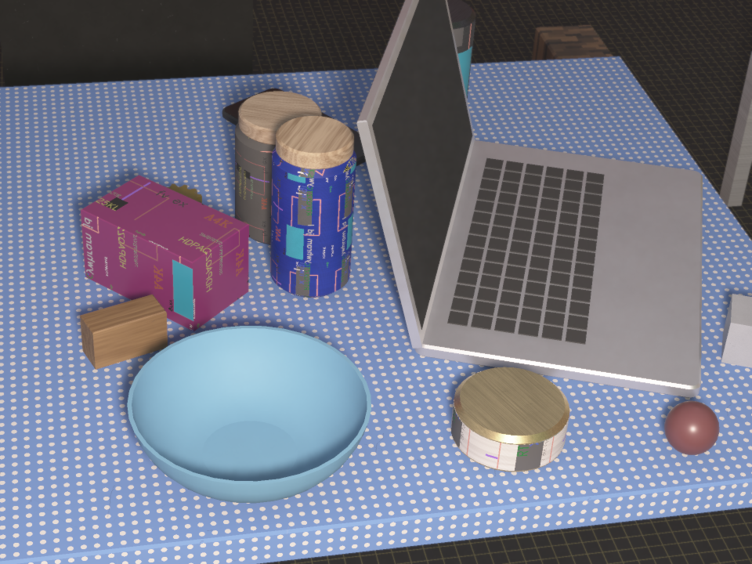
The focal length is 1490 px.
Question: What's the actual width across the ball, in inches?
Answer: 1.5

Question: From the camera, how far is the ball, in inches?
Answer: 42.5

Question: The jar located at [312, 206] width, in inches?
Answer: 2.6

Question: Give me the longest visible dimension of the jar located at [312, 206]. Use inches.
Answer: 5.9

Question: Is the bowl more than 5 in wide, edge to edge?
Answer: Yes.

